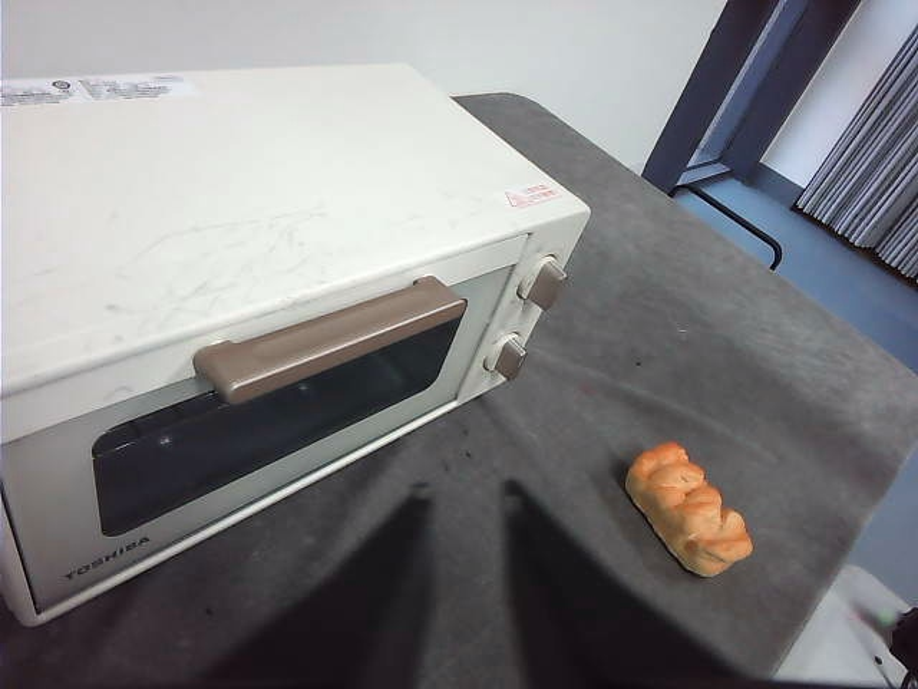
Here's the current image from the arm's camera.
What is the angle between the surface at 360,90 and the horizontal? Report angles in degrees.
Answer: 1
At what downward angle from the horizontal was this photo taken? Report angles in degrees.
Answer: 41
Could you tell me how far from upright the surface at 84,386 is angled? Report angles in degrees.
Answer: 0
